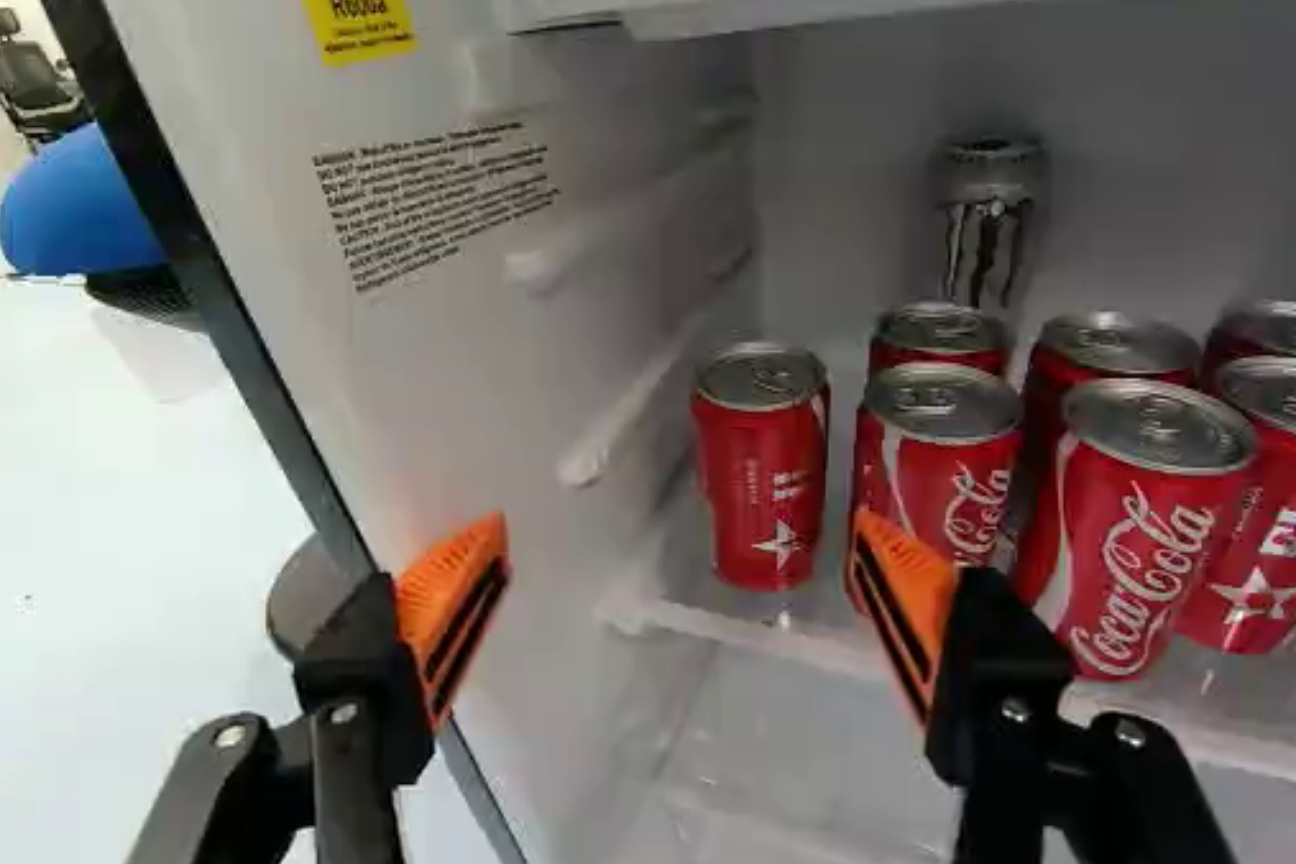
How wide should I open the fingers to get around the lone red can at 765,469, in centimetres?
5.2 centimetres

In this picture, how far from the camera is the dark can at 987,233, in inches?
13.0 inches

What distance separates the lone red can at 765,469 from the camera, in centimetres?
23.7 centimetres

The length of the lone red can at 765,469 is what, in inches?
4.3 inches

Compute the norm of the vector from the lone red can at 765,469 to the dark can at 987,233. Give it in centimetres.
20.2 centimetres

